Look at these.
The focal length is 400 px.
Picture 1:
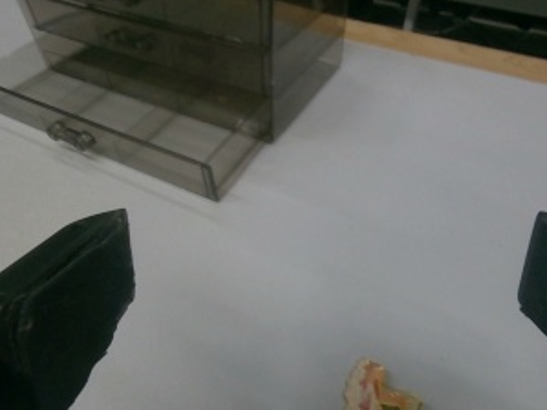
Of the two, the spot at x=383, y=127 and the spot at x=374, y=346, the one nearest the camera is the spot at x=374, y=346.
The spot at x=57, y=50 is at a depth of 33.9 centimeters.
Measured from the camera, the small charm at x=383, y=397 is 16.1 centimeters away.
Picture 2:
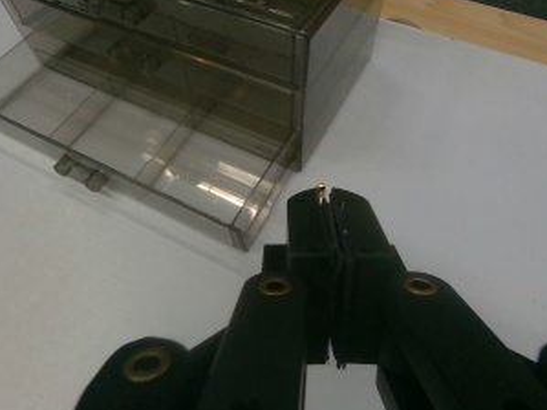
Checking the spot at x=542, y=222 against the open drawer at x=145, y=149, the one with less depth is the spot at x=542, y=222.
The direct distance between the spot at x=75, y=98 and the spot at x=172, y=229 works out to 14.6 centimeters.
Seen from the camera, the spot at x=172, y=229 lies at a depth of 24.5 centimeters.
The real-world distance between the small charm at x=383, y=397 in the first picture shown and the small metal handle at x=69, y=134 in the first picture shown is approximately 25.0 centimeters.
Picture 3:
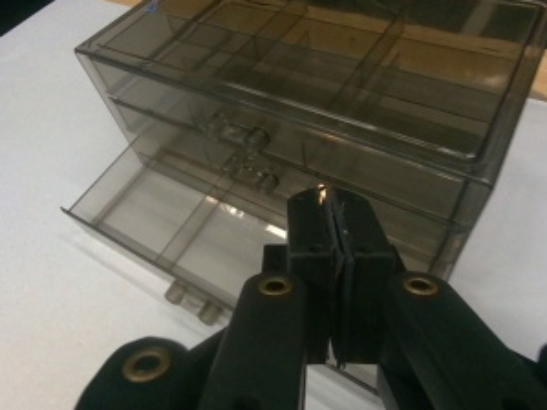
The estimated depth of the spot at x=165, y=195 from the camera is 29.6 centimeters.
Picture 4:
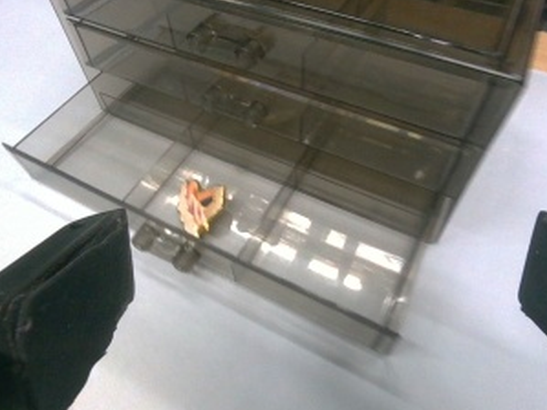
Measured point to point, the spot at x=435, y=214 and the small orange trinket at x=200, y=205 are 12.1 centimeters apart.
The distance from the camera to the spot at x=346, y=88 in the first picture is 33.9 centimeters.
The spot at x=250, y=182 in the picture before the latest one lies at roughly 23.6 centimeters from the camera.
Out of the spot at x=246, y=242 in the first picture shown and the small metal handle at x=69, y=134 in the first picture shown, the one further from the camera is the small metal handle at x=69, y=134 in the first picture shown.
